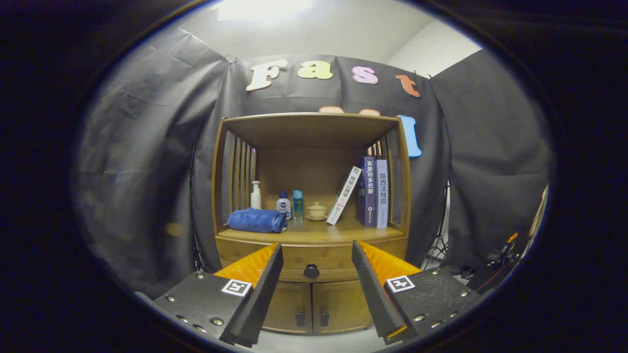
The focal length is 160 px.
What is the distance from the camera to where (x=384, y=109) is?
0.822m

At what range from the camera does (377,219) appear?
1.548 feet

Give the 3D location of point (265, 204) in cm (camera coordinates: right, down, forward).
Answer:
(-24.1, 11.6, 72.2)

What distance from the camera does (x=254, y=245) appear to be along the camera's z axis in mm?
357

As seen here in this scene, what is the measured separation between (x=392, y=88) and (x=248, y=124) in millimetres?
1001

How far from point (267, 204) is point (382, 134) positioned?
60.0 centimetres

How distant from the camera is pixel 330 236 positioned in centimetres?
42.1

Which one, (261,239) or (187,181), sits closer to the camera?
(261,239)

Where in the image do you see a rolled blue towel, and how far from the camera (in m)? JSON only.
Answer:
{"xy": [257, 220], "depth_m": 0.430}

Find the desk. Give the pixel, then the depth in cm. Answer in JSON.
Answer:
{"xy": [314, 234], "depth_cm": 44.3}

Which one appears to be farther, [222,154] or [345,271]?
[222,154]

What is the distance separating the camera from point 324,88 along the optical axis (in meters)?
0.810

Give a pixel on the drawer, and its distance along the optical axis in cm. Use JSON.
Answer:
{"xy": [314, 262], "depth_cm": 35.4}

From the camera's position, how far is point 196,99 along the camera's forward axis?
58.3 cm

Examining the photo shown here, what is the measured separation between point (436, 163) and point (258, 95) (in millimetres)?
1198

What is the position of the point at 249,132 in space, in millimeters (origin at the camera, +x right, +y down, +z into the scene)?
(-233, -201, 496)

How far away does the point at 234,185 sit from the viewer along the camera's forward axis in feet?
1.739

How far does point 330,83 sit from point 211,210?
42.55 inches

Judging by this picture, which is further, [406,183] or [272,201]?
[272,201]

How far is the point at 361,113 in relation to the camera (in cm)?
81.4
